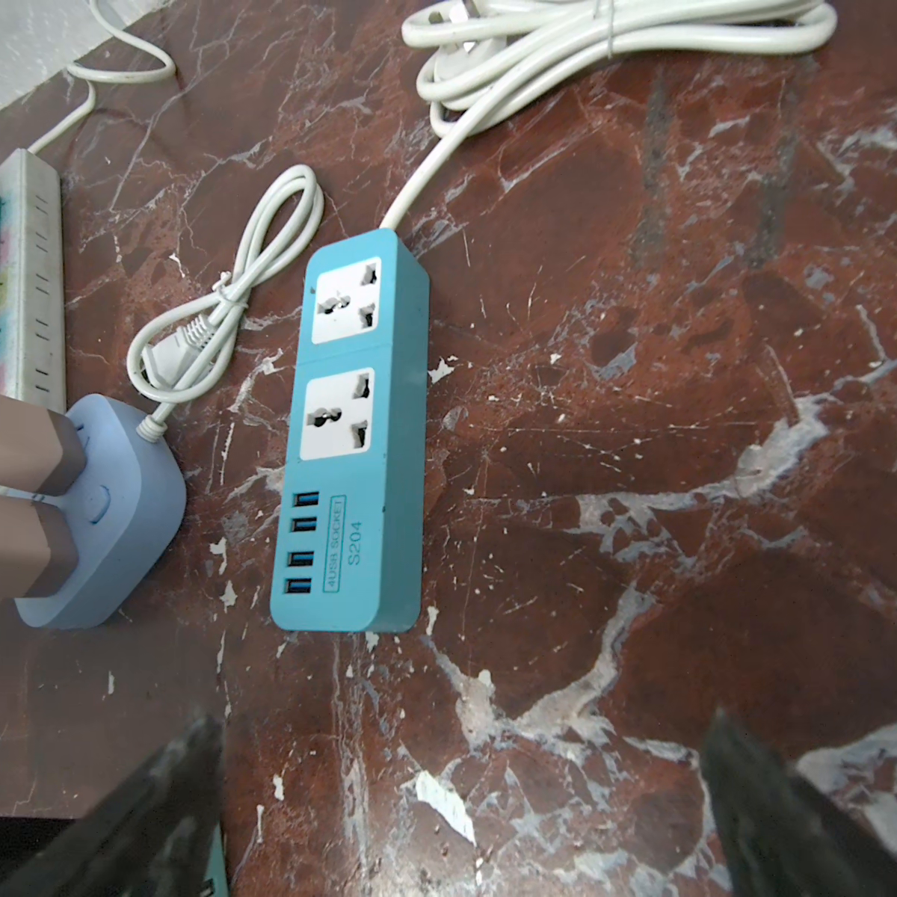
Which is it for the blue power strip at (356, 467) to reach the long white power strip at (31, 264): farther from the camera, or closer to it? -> Farther.
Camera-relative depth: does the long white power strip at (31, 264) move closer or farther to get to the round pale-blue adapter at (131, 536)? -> Closer.
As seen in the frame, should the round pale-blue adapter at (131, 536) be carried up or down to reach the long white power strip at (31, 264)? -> Up.
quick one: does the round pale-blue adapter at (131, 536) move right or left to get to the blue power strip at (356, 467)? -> Right.
